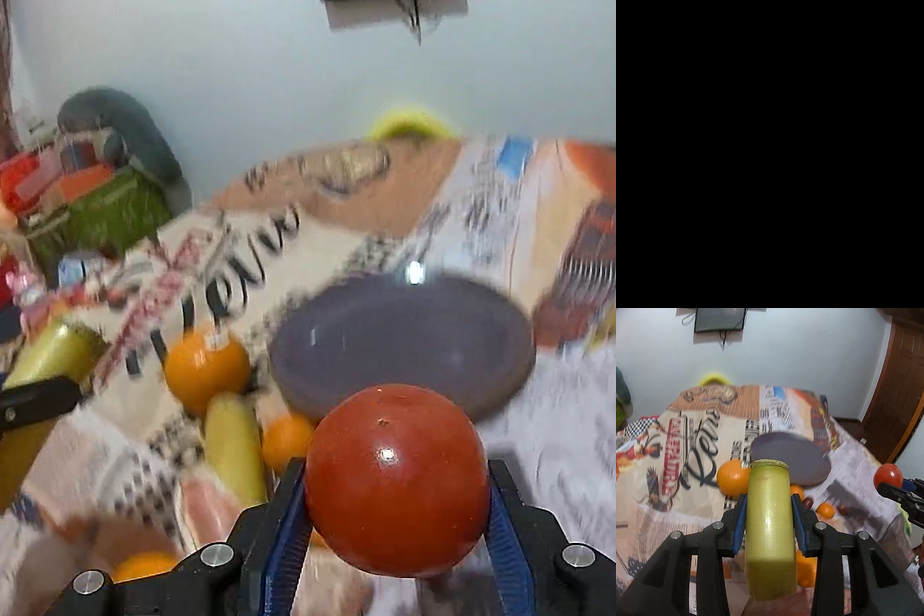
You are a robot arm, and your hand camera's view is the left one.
estimated depth of the grey-purple plate near (402, 345): 0.326 m.
viewer distance to the red tomato near (396, 478): 0.086 m.
the point at (64, 365) camera range: 0.189 m.
the yellow-green fruit near (235, 449) depth: 0.247 m.
